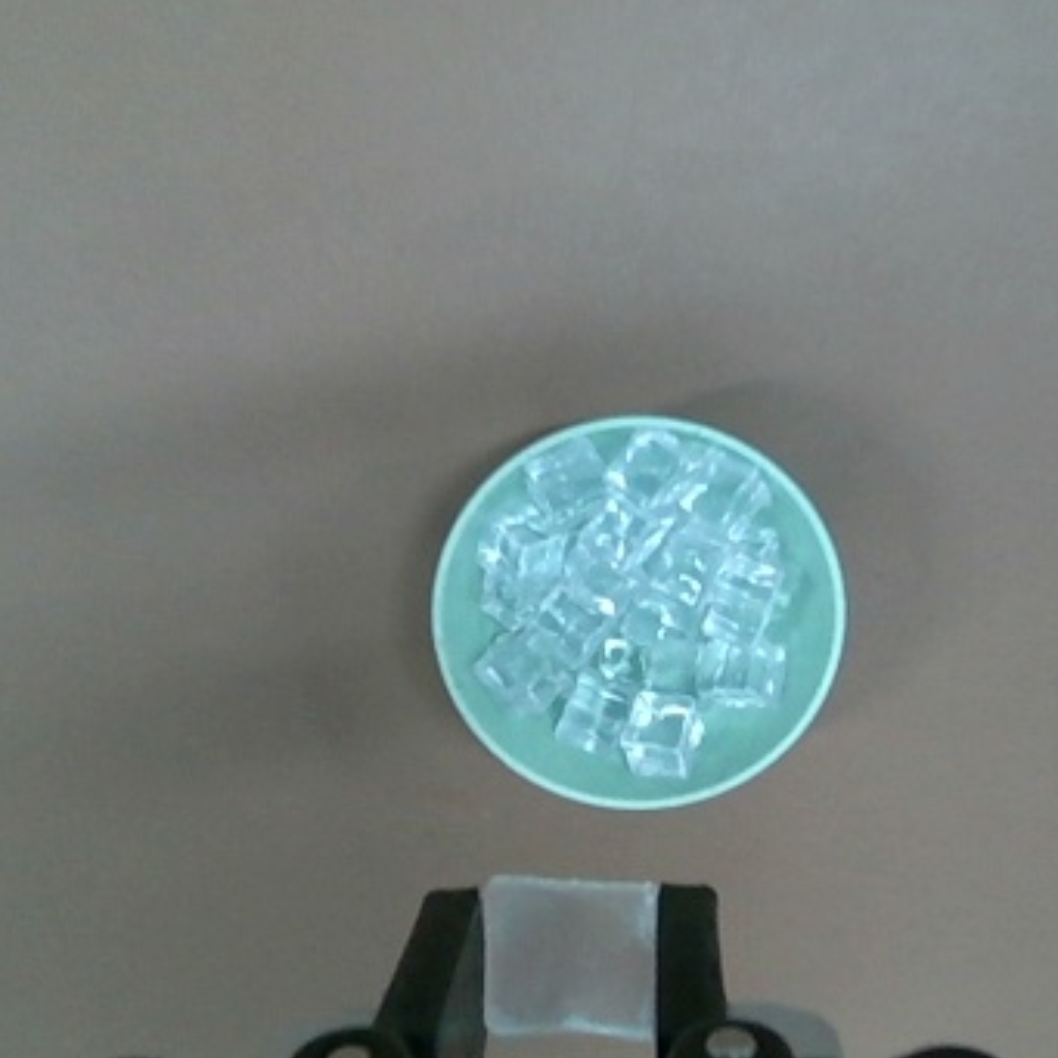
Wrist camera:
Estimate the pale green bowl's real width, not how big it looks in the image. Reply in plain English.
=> roughly 134 millimetres
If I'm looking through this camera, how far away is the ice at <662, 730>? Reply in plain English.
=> About 415 millimetres from the camera.
